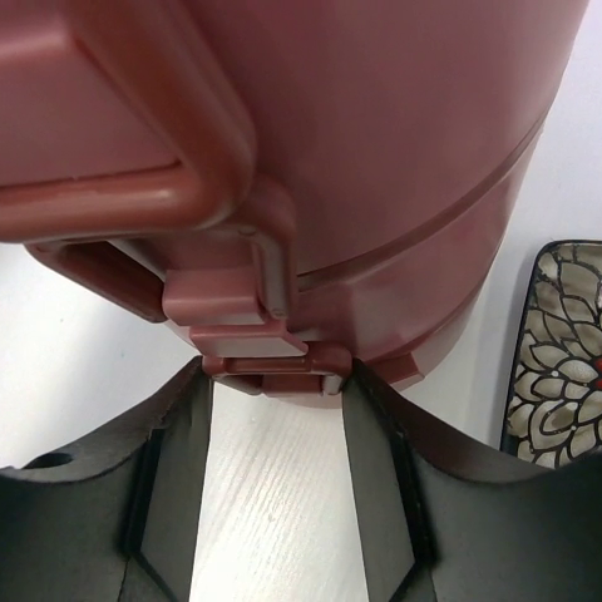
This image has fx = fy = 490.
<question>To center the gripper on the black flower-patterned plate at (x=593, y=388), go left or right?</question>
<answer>Right.</answer>
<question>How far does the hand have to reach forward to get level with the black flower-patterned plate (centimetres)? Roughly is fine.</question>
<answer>3 centimetres.</answer>
